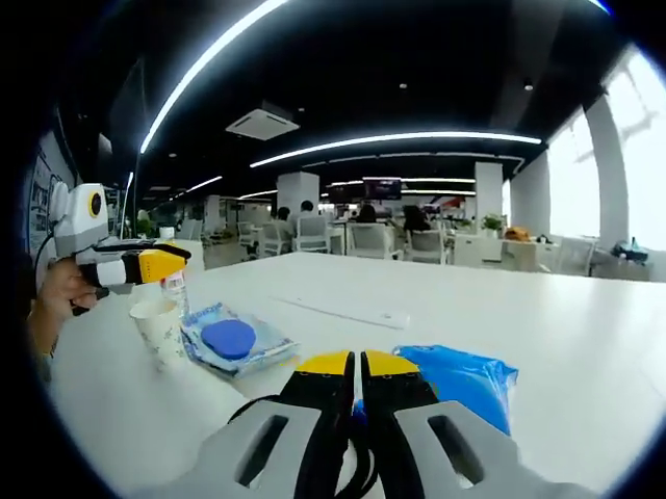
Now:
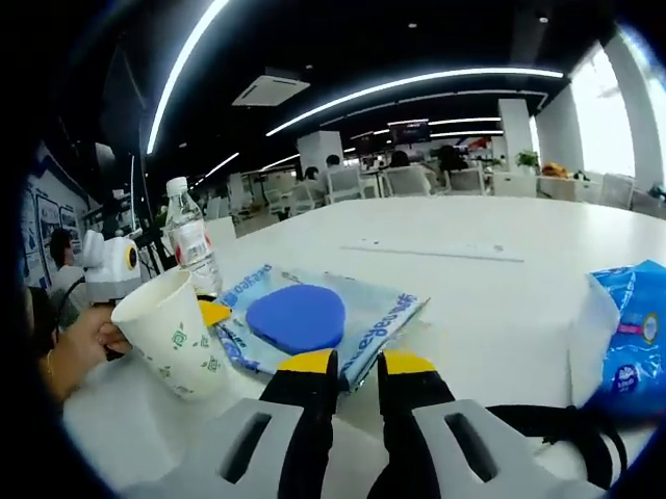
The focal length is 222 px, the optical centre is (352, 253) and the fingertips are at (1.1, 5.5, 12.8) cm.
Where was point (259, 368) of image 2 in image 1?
[203, 360]
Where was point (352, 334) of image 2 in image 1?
[252, 352]
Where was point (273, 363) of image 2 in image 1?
[210, 359]
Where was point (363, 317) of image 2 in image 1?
[261, 346]
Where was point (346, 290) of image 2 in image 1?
[259, 329]
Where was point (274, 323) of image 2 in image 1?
[215, 339]
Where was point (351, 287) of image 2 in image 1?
[262, 328]
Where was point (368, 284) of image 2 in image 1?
[273, 328]
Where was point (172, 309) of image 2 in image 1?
[167, 321]
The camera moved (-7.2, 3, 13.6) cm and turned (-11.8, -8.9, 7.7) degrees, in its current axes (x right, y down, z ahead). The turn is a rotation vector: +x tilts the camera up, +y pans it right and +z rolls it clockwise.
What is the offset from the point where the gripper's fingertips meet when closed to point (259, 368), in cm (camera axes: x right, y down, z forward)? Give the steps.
In image 1: (203, 360)
Lens distortion: too large to triangulate
Depth by eye ≈ 13.8 cm
Right of the camera ≈ -6.9 cm
Down from the camera ≈ 8.6 cm
Offset = (right, down, depth) − fingertips = (-6.9, 8.6, 13.8) − (1.1, 5.5, 12.8) = (-8.0, 3.1, 1.0) cm
Is that point where the fingertips would close? no
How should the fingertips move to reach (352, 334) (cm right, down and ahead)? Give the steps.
In image 1: (252, 352)
Lens distortion: too large to triangulate
Depth by eye ≈ 15.6 cm
Right of the camera ≈ 0.0 cm
Down from the camera ≈ 6.0 cm
Offset = (right, down, depth) − fingertips = (0.0, 6.0, 15.6) − (1.1, 5.5, 12.8) = (-1.1, 0.5, 2.8) cm
Is that point where the fingertips would close? no
